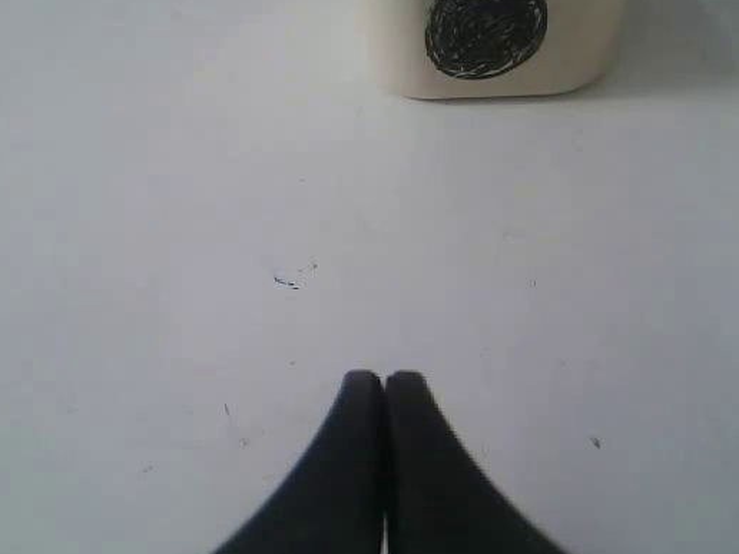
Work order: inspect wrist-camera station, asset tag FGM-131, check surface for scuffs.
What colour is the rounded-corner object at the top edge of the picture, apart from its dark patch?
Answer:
Cream
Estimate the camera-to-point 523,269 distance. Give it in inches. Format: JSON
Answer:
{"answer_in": 11.9}
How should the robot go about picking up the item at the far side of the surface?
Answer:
Move forward, then grip it gently
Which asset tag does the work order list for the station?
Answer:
FGM-131
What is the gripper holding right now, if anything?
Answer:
Nothing
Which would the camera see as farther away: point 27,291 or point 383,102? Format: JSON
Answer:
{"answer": "point 383,102"}
